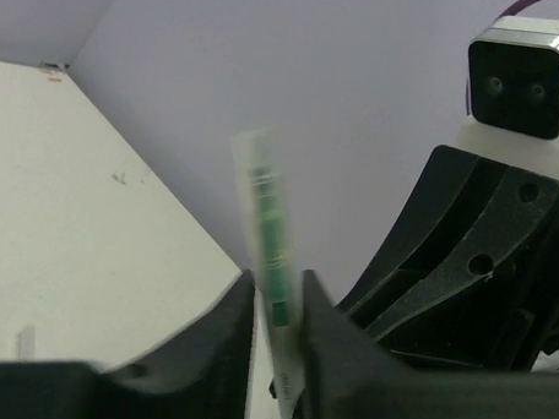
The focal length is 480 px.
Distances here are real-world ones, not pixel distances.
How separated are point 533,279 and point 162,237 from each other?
60.4 centimetres

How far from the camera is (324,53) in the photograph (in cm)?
76.2

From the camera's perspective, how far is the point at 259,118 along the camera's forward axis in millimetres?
814

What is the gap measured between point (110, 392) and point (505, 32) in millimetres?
201

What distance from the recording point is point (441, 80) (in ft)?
2.307

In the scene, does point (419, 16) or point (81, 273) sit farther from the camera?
point (419, 16)

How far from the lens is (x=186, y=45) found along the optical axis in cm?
84.6

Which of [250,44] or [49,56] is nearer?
[250,44]

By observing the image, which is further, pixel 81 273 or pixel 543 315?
pixel 81 273

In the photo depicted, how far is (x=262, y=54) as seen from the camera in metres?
0.799

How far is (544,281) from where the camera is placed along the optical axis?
186mm

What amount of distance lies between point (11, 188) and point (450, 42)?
61.8cm

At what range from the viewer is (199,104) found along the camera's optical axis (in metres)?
0.850

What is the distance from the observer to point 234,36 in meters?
0.813

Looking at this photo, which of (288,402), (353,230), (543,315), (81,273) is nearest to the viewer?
(288,402)

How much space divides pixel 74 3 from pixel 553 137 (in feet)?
2.775

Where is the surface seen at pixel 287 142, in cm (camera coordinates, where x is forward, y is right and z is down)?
(80.2, 1.4, -11.1)

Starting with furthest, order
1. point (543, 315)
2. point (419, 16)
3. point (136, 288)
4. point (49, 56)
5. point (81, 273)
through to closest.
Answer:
point (49, 56), point (419, 16), point (136, 288), point (81, 273), point (543, 315)

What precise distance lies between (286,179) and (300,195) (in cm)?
3.7

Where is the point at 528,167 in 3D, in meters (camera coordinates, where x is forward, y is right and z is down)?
(0.196, 0.105, -0.018)

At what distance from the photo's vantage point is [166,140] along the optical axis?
881 millimetres

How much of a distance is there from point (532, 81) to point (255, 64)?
2.184 ft

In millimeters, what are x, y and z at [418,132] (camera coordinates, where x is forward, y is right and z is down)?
(725, 213, -117)
